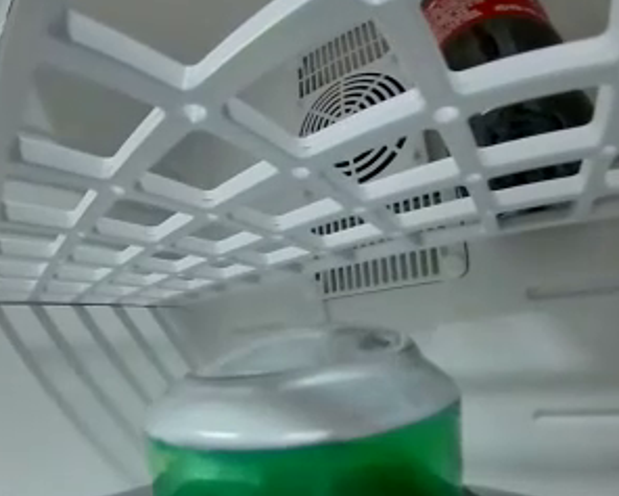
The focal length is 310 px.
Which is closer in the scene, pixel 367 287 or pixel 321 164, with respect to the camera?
pixel 321 164

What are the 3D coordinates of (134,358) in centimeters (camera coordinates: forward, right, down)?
(22.0, -13.9, 8.1)

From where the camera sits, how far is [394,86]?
18.6cm

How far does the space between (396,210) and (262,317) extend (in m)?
0.127

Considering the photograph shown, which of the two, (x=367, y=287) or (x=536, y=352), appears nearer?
(x=536, y=352)

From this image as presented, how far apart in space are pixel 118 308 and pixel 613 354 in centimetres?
31.5

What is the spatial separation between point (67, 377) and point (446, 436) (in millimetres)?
241

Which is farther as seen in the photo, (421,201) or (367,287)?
(367,287)

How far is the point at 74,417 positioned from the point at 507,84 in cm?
27.3

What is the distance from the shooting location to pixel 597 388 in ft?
0.340

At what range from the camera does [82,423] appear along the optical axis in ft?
0.564

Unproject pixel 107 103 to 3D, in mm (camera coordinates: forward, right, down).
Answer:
(255, -173, -134)

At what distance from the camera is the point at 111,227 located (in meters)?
0.108

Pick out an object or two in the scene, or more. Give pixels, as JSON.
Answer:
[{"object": "wire shelf", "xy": [281, 80]}]

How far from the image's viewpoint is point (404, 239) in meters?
0.143

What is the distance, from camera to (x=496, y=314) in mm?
142

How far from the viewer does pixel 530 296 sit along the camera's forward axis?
135 millimetres

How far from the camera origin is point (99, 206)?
0.084 meters
